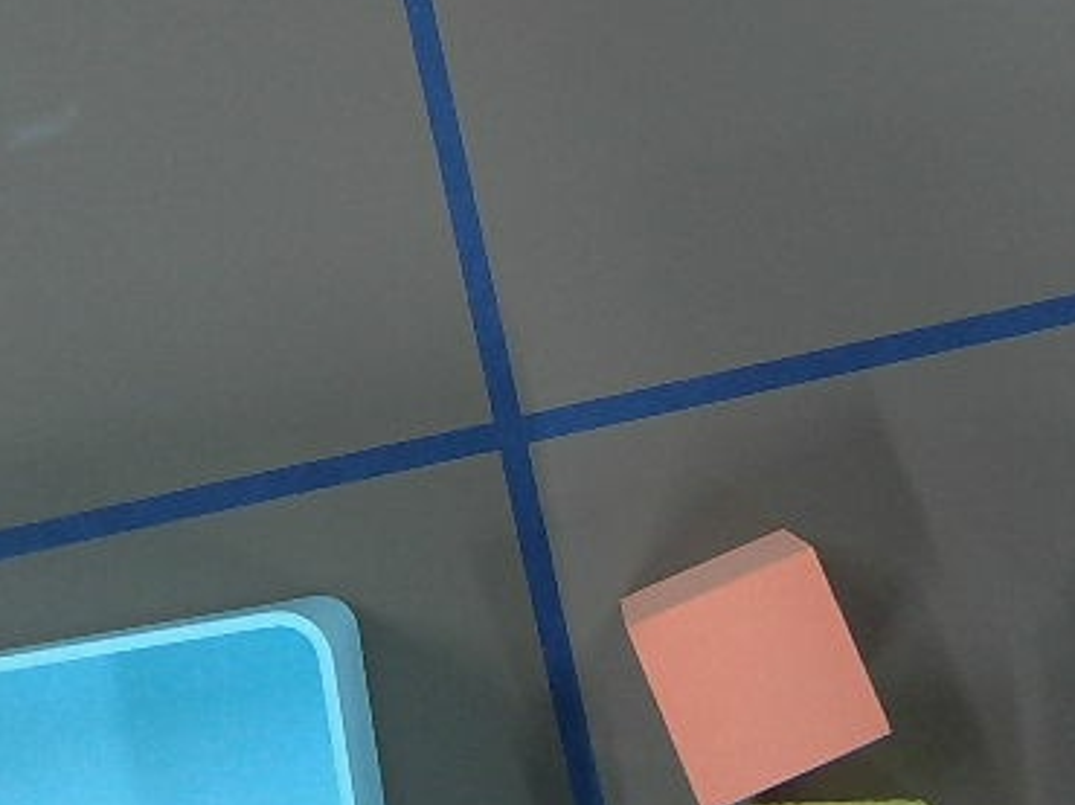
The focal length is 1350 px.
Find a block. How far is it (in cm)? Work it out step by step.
Location: (745, 646)
Edges: (660, 708), (847, 627)
Apparent span = sqrt((847 - 660)^2 + (708 - 627)^2) = 204 px
Physical span ≈ 6.2 cm
Depth = focal length * physical span / apparent span = 1350 * 6.2 / 204 = 41.0 cm
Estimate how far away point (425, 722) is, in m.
0.47
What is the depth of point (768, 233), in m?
0.48
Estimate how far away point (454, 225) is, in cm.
48.2
